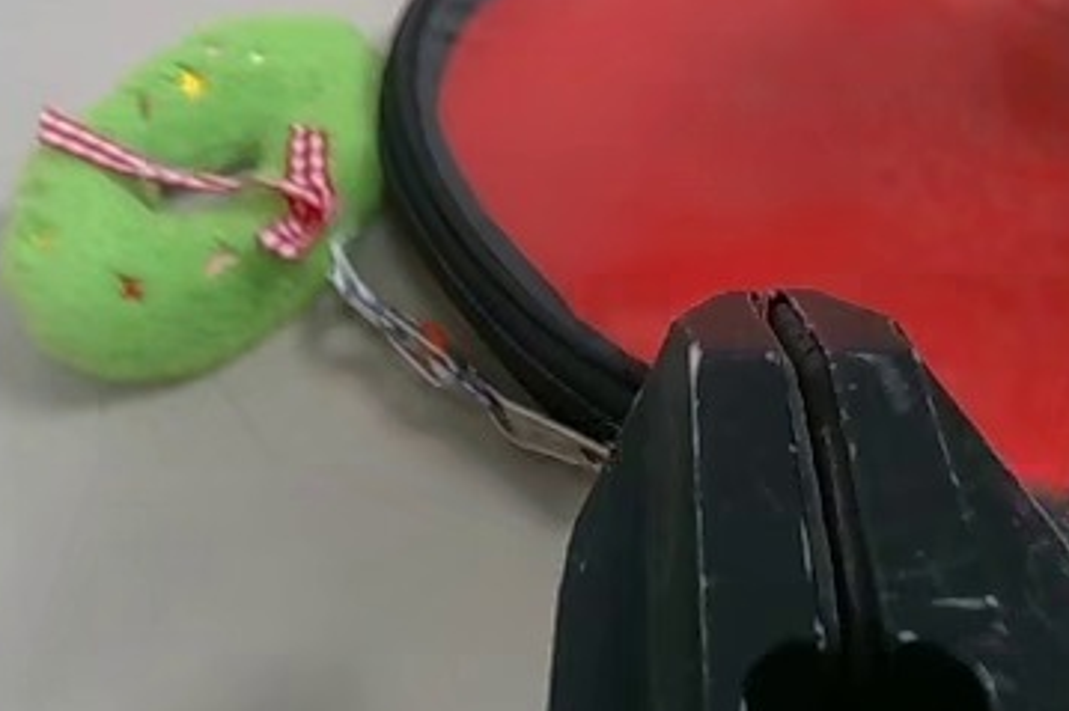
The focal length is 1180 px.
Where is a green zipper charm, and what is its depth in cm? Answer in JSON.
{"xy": [180, 230], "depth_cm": 18.2}
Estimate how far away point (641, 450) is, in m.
0.073
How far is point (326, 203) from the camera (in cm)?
18.9
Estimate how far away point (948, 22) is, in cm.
24.5
